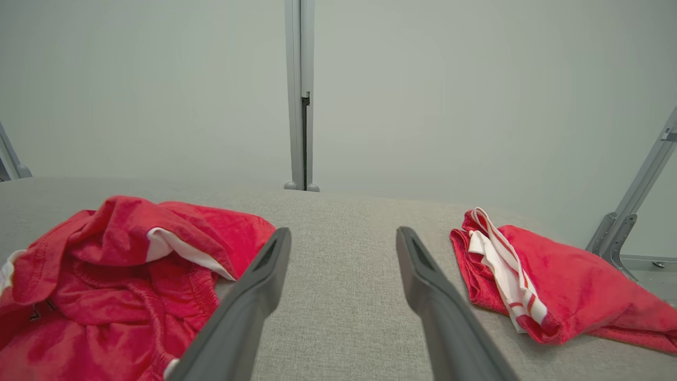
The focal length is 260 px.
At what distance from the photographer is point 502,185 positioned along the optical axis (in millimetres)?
784

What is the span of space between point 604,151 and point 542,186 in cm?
18.4

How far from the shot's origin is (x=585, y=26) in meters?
0.595

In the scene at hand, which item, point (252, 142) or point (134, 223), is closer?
point (134, 223)

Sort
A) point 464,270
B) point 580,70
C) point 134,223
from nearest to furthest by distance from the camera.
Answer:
1. point 134,223
2. point 464,270
3. point 580,70

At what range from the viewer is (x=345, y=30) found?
2.121 feet

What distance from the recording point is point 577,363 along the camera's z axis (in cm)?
21.3

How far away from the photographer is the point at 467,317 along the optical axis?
0.223ft

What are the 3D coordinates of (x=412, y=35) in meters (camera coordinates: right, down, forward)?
(0.184, -0.441, 0.640)

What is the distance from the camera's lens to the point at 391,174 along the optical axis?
799 millimetres

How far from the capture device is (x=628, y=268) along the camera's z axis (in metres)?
0.868

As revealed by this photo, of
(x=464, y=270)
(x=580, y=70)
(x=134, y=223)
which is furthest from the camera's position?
(x=580, y=70)

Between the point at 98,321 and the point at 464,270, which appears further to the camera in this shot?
the point at 464,270

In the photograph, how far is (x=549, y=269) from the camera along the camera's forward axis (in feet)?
0.901

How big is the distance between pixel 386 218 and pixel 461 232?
107 millimetres

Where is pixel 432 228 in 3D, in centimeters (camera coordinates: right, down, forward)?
(13.8, 2.4, 38.3)

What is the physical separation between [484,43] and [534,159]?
353mm

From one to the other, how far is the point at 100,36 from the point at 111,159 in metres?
0.365

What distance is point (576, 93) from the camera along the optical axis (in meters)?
0.659

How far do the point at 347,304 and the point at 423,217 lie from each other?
0.742ft

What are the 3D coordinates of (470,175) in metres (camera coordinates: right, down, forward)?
(0.396, -0.111, 0.779)

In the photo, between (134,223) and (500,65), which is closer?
(134,223)

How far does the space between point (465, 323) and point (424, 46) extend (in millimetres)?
755
